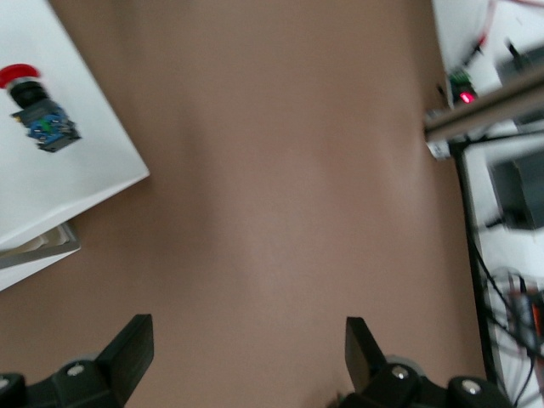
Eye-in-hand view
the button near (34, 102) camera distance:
0.305 m.
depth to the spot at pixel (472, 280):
0.551 m.
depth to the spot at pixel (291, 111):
0.516 m.
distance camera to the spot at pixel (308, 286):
0.517 m.
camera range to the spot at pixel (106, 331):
0.479 m.
